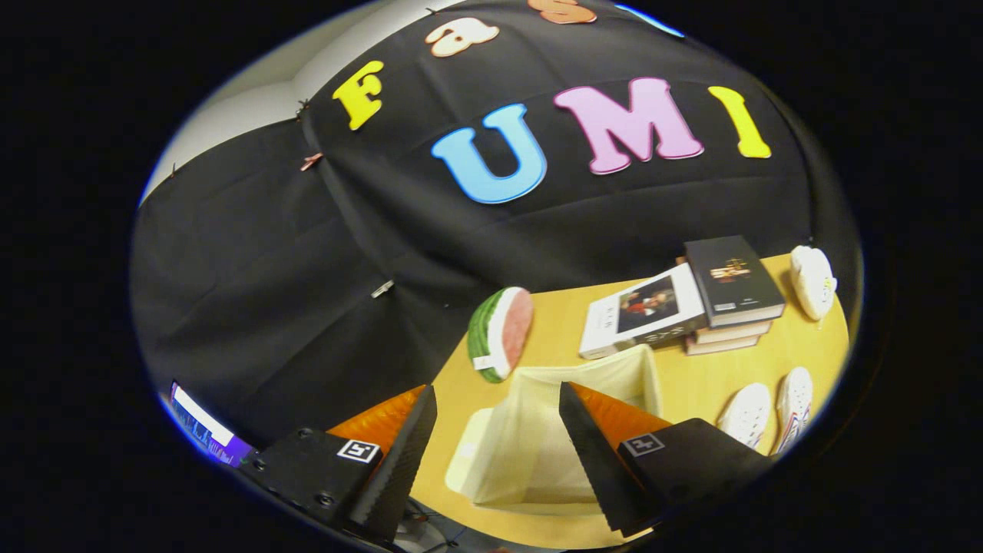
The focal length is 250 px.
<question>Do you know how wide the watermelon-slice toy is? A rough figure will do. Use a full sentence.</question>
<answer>The width across the watermelon-slice toy works out to 154 millimeters.</answer>
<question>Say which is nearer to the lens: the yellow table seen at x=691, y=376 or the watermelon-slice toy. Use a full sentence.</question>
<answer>Between the watermelon-slice toy and the yellow table, the nearer to the camera turns out to be the yellow table.</answer>
